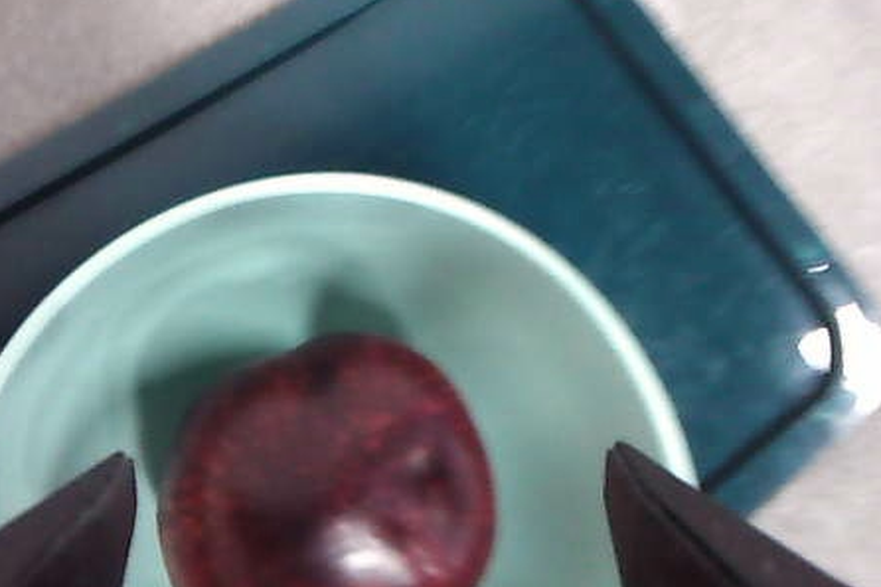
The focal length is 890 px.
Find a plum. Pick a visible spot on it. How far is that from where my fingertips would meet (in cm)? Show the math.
Where the fingertips would meet: at (381, 473), depth ≈ 12.3 cm
Plum: at (326, 503), depth ≈ 14.9 cm
Forward = object depth - fingertip depth = 14.9 - 12.3 = 2.6 cm
Right of the fingertips ≈ -0.9 cm
Down from the fingertips ≈ 1.1 cm
Total distance = sqrt(forward^2 + right^2 + down^2) = sqrt(2.6^2 + (-0.9)^2 + 1.1^2) = 3.0 cm
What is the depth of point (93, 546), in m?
0.106
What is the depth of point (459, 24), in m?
0.234
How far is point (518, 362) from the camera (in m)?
0.182
